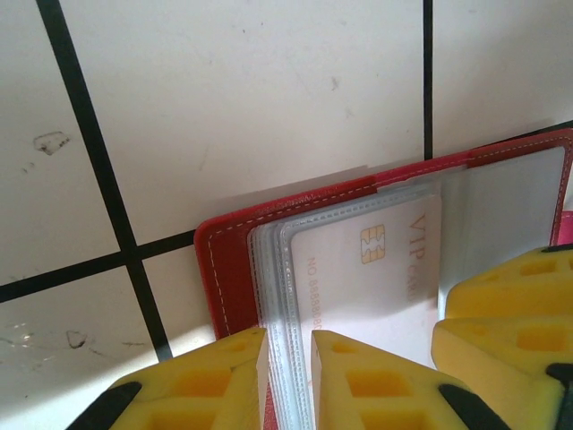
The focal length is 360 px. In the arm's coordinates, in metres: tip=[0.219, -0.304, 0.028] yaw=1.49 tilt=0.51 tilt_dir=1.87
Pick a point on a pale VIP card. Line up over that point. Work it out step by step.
Pale VIP card: pixel (367, 269)
Spot straight below the gripper: (274, 327)
Error right in the image ≈ 0.030 m
Error up in the image ≈ 0.013 m
Image right, in the arm's axes = (cos(yaw), sin(yaw)) = (cos(1.49), sin(1.49)) = (0.081, 0.997)
Image up, in the arm's axes = (-sin(yaw), cos(yaw)) = (-0.997, 0.081)
Move = error right × image right + error up × image up = 0.030 × (0.081, 0.997) + 0.013 × (-0.997, 0.081) = (-0.011, 0.031) m
Target = tip + move = (0.219, -0.304) + (-0.011, 0.031) = (0.208, -0.273) m
Distance to move = √((-0.011)² + 0.031²) = 0.033 m
Lined up before the move (within 0.02 m)? 0.033 ≥ 0.02, so no
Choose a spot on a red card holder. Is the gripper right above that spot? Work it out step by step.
Red card holder: pixel (221, 245)
Spot straight below the gripper: (274, 327)
Error right in the image ≈ -0.013 m
Error up in the image ≈ 0.026 m
Image right, in the arm's axes = (cos(yaw), sin(yaw)) = (cos(1.49), sin(1.49)) = (0.081, 0.997)
Image up, in the arm's axes = (-sin(yaw), cos(yaw)) = (-0.997, 0.081)
Move = error right × image right + error up × image up = -0.013 × (0.081, 0.997) + 0.026 × (-0.997, 0.081) = (-0.027, -0.011) m
Target = tip + move = (0.219, -0.304) + (-0.027, -0.011) = (0.192, -0.315) m
Distance to move = √((-0.027)² + (-0.011)²) = 0.029 m
Lined up (within 0.02 m)? 0.029 ≥ 0.02, so no
